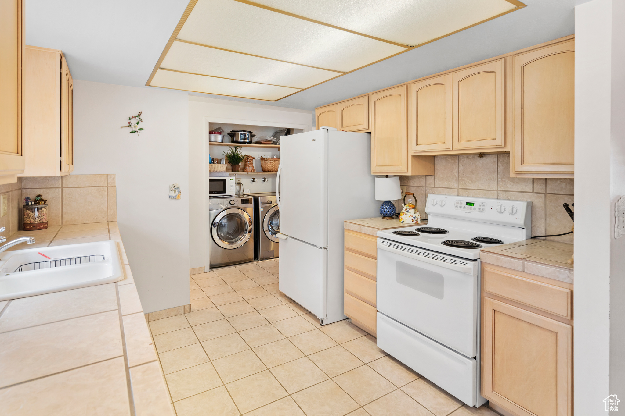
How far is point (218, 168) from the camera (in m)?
4.535
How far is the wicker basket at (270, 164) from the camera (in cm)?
505.5
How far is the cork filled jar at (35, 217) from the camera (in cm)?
235.2
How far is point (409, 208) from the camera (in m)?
2.771
